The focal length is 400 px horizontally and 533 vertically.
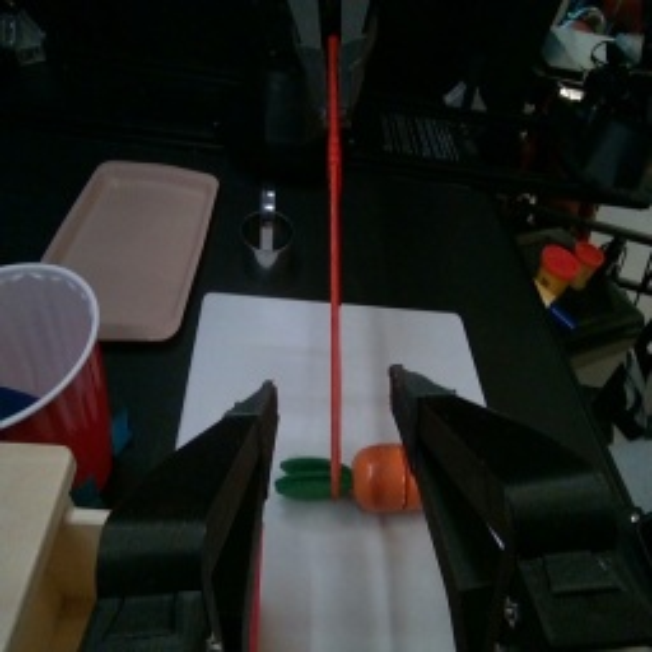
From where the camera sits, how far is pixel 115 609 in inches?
2.75

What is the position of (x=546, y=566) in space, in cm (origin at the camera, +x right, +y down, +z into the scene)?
(4.1, 3.3, 7.3)

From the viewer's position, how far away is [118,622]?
0.070 meters

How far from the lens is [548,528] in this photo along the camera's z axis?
0.074 m

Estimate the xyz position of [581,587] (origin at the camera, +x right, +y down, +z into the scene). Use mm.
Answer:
(47, 36, 73)

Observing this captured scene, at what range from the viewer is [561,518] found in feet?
0.243

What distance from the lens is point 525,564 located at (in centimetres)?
7.4

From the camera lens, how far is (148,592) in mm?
70

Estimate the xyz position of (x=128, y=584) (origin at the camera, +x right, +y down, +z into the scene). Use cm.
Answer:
(-3.5, 3.4, 7.0)

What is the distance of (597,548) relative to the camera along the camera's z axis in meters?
0.074

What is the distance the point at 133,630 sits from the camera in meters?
0.070

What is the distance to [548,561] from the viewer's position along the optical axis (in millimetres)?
73
